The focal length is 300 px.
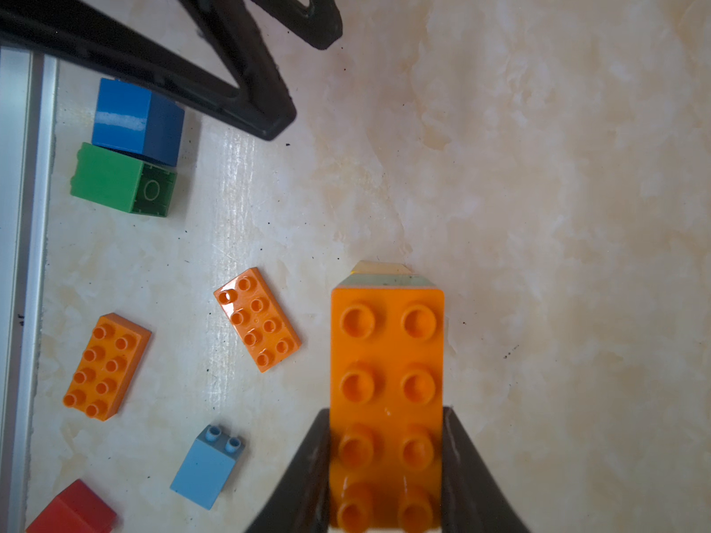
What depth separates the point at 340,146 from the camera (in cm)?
21.9

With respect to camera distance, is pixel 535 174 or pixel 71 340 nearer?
pixel 535 174

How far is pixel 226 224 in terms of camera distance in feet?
0.748

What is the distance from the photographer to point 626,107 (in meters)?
0.204

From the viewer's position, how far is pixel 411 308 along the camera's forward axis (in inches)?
2.92

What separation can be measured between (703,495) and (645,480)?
0.050 m

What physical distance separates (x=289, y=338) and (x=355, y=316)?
15.6cm

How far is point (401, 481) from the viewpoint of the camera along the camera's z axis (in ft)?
0.252

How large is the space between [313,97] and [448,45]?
105mm

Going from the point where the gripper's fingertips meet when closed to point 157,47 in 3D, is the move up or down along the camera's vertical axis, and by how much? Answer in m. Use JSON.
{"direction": "up", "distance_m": 0.105}

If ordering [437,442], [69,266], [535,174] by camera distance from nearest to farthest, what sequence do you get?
1. [437,442]
2. [535,174]
3. [69,266]

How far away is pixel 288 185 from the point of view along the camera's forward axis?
0.732 ft

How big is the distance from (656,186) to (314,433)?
28.9cm

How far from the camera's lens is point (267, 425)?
0.236 meters

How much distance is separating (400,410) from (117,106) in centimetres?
23.3

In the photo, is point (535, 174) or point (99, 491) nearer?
point (535, 174)

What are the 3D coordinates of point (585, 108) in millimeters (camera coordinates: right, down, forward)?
(173, -111, 206)

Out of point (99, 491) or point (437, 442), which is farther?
point (99, 491)

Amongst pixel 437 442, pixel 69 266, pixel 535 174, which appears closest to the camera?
pixel 437 442

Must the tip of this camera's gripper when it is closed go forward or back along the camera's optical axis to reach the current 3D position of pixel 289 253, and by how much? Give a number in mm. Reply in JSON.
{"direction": "forward", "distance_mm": 130}

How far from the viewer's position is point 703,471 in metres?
0.219

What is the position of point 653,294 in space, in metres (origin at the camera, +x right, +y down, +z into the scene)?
(0.232, 0.021, 0.212)

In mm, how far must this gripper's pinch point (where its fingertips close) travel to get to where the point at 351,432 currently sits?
22

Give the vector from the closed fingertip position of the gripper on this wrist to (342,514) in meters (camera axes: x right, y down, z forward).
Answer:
(-0.012, 0.009, -0.021)

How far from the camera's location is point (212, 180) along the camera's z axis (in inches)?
8.91

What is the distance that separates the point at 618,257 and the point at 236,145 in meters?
0.298

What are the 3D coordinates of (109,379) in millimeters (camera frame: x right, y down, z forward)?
(-171, 74, 229)
